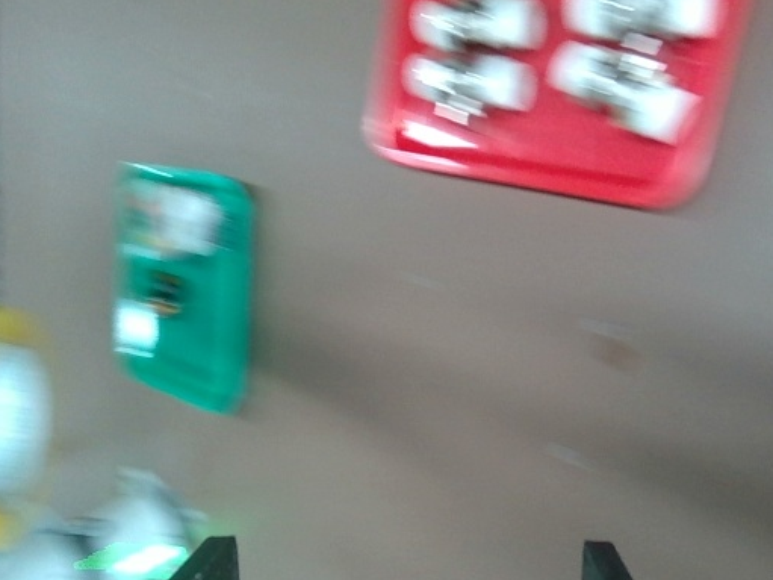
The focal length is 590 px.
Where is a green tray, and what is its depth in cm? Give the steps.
Pixel: (183, 261)
Opposite edges: (179, 399), (186, 171)
Size in pixels = √((186 - 179)² + (399 - 171)²) = 228 px
Physical size ≈ 33.5 cm
Depth = focal length × physical size / size in pixels = 590 × 33.5 / 228 = 86.7 cm
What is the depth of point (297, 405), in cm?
78.7
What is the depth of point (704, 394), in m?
0.503
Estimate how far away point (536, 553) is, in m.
0.612
